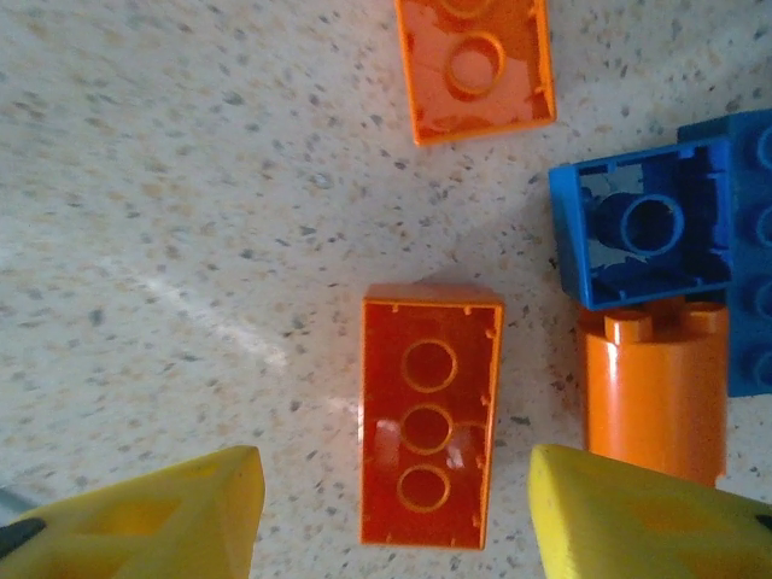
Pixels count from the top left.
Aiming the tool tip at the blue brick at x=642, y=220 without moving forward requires 5 centimetres to the right and 4 centimetres up.
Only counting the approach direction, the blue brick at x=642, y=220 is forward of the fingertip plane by 3 centimetres.
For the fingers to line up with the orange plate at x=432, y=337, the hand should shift 1 centimetre to the right.
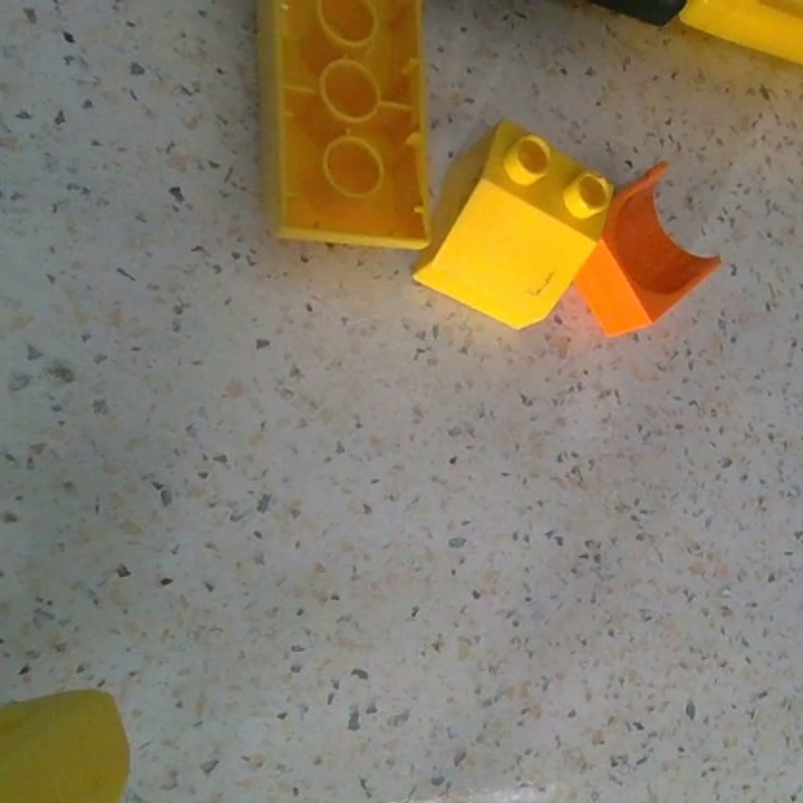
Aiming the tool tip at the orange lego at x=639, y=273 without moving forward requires 4 centimetres to the right and 3 centimetres up.
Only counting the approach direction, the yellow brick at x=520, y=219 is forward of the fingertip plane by 10 centimetres.
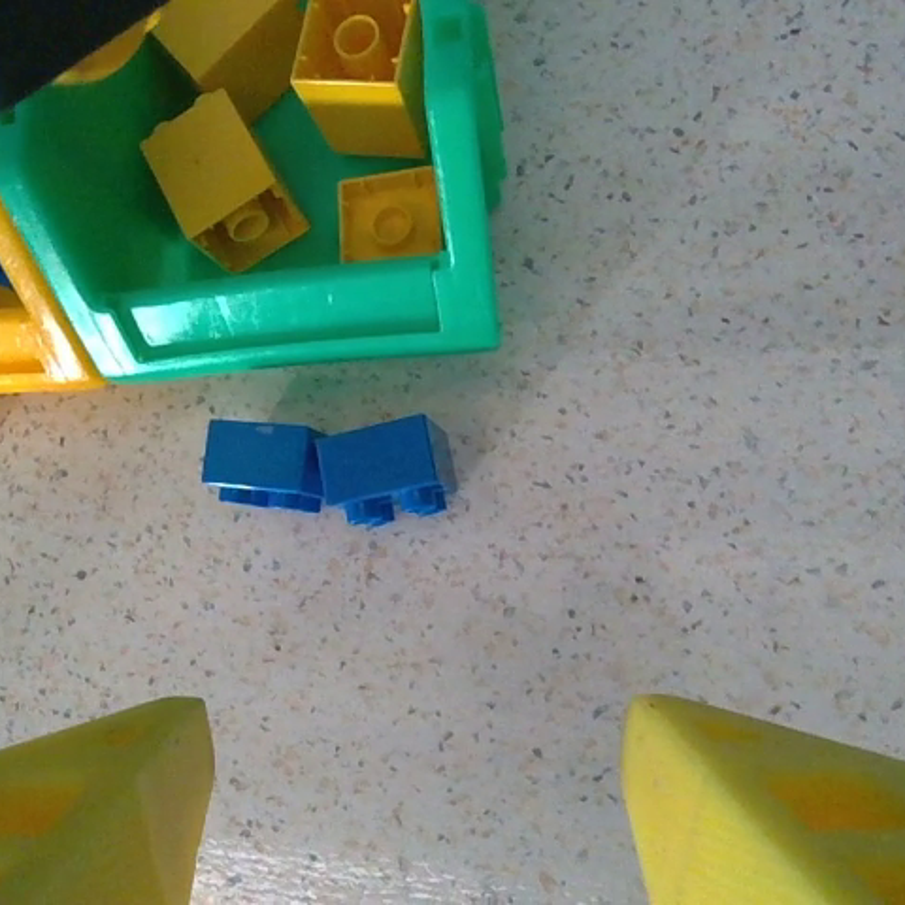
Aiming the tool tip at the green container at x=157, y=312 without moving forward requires 7 centimetres to the left and 2 centimetres up.
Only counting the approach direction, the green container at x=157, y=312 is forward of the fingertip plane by 13 centimetres.
